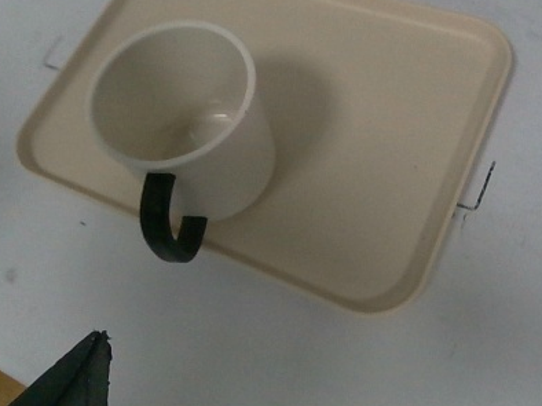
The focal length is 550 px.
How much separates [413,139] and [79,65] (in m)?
0.262

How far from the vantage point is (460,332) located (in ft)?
0.997

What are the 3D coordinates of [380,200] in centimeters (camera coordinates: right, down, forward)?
(6.8, -0.2, 34.4)

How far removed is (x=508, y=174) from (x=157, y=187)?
0.214m

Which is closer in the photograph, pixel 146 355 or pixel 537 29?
pixel 146 355

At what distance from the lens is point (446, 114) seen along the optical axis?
14.33 inches

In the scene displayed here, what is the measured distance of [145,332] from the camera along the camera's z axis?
0.331 meters

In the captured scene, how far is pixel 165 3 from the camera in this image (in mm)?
450

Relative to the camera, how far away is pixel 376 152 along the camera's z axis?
0.359 meters

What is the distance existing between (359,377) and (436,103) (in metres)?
0.187

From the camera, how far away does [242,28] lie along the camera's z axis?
42.4 centimetres

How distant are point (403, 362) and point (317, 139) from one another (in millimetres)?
153

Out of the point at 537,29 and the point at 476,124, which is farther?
the point at 537,29

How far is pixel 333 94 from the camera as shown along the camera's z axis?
38.4cm

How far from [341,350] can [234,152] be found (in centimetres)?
12.6

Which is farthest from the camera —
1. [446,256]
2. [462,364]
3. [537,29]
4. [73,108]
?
[73,108]

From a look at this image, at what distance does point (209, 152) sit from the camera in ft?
0.899

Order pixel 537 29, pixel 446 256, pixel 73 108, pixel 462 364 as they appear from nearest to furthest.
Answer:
pixel 462 364, pixel 446 256, pixel 537 29, pixel 73 108

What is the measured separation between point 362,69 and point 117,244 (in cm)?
20.8

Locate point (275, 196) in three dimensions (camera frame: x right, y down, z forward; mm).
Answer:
(3, -4, 354)

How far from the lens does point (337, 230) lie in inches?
13.35

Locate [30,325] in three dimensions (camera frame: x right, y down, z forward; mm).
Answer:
(-152, 78, 343)

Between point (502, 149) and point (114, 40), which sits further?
point (114, 40)
